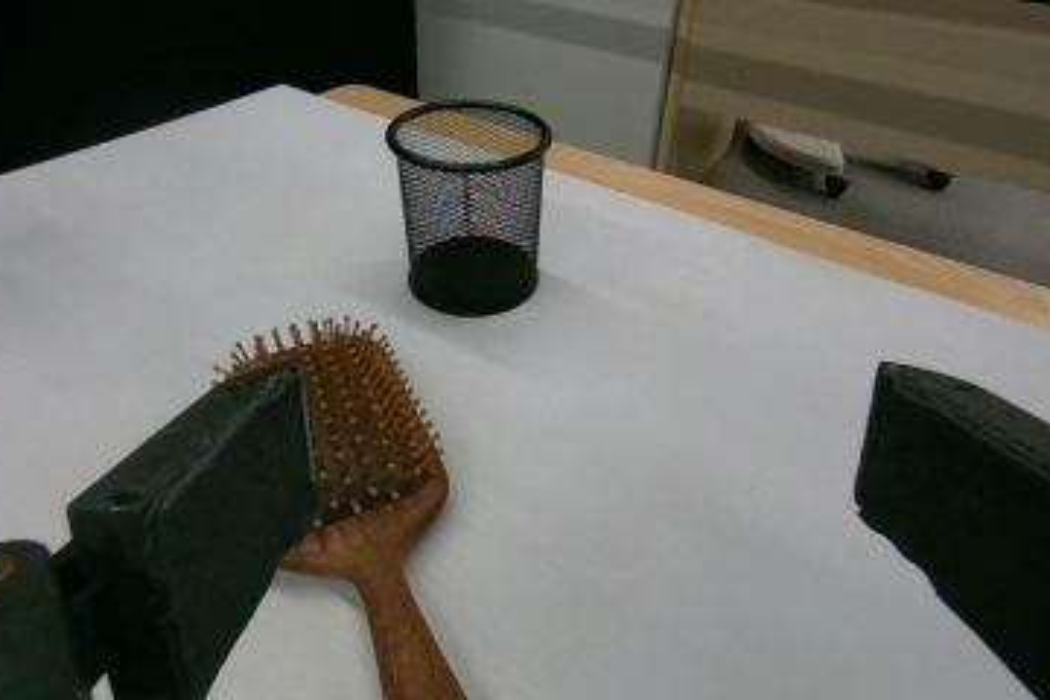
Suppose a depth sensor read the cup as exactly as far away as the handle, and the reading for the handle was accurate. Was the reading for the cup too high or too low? too low
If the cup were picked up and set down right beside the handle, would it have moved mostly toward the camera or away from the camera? toward the camera
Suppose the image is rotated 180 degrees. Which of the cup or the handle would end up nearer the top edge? the handle
